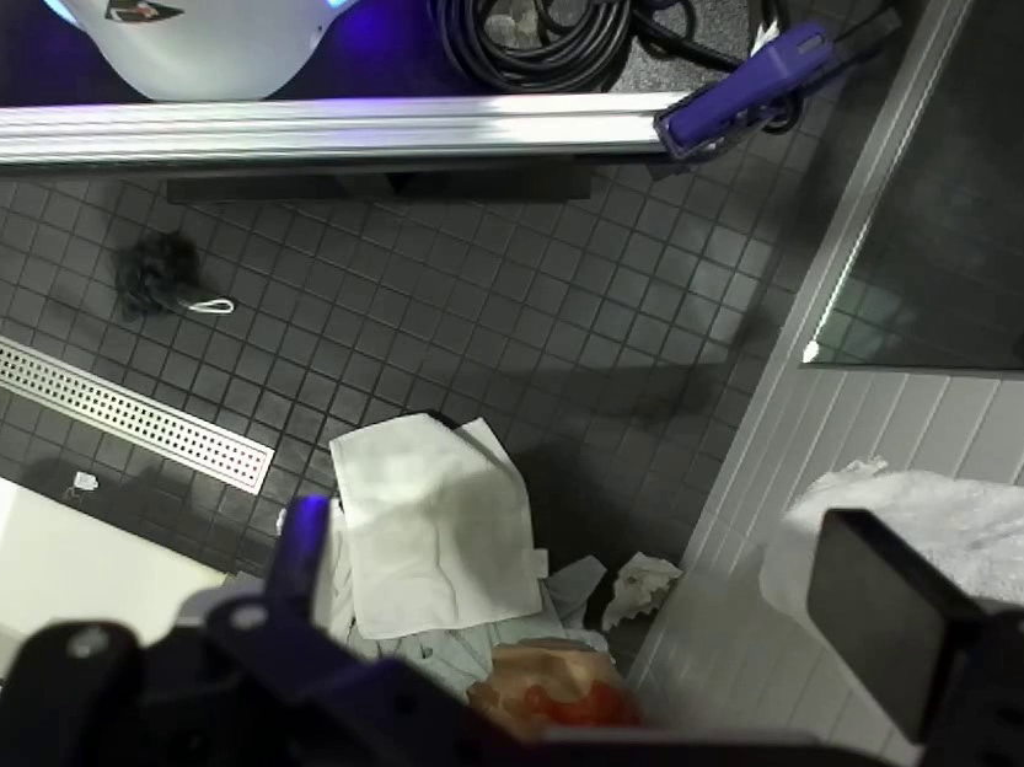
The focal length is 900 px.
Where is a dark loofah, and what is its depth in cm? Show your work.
Location: (156, 273)
Endpoints: (171, 232), (176, 312)
Size in the image = √((176 − 171)² + (312 − 232)²) = 80 px
True size ≈ 11.7 cm
Depth = focal length × true size ÷ size in the image = 900 × 11.7 ÷ 80 = 131.6 cm
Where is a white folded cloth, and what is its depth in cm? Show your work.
Location: (438, 527)
Endpoints: (424, 413), (457, 630)
Size in the image = √((457 − 424)² + (630 − 413)²) = 219 px
True size ≈ 31.1 cm
Depth = focal length × true size ÷ size in the image = 900 × 31.1 ÷ 219 = 127.8 cm
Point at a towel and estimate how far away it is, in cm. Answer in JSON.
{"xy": [1003, 541], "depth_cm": 42.5}
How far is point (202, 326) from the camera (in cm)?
135.3
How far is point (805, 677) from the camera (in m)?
0.81
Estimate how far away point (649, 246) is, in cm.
129.2
